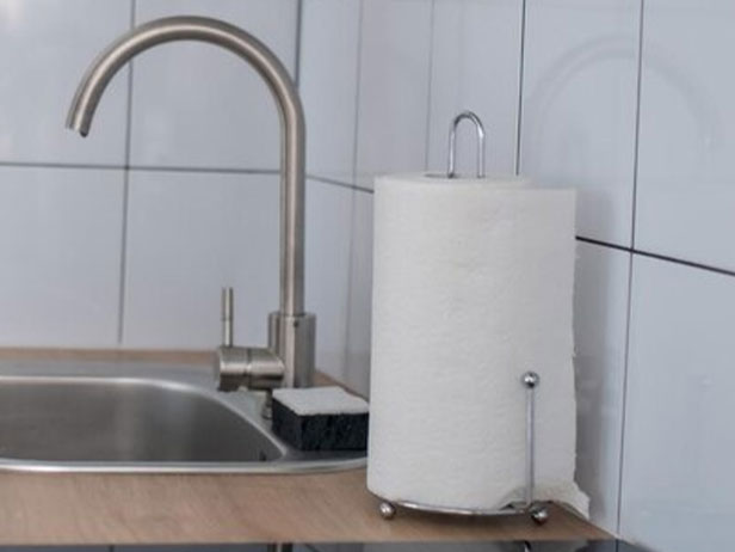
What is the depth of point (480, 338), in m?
1.732
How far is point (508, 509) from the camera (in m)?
1.748
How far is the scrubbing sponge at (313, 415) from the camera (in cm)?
207.7
